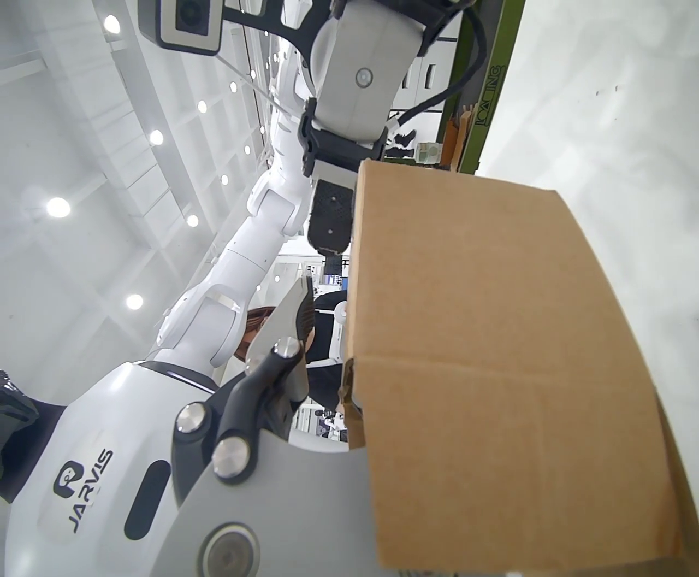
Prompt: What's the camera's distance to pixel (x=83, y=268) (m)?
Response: 3.10 m

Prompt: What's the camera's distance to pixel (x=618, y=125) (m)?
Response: 0.21 m

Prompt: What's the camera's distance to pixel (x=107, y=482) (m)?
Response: 0.22 m

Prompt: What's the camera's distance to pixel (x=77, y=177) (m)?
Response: 2.91 m

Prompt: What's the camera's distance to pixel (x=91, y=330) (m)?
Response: 3.22 m

